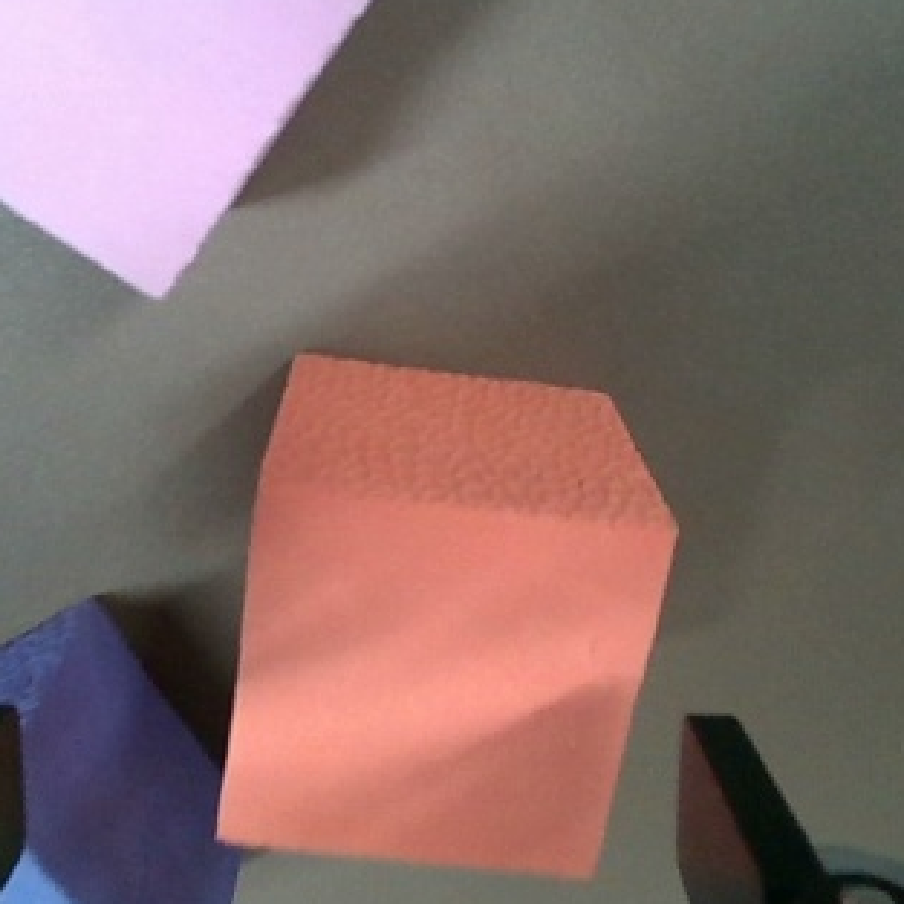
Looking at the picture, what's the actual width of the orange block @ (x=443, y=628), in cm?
Roughly 5.8 cm.
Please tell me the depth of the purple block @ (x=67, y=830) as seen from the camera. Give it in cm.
18.4 cm, roughly.
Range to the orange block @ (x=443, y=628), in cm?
16.0 cm.
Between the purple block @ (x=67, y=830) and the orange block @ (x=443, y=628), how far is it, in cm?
About 7.7 cm, straight-line.
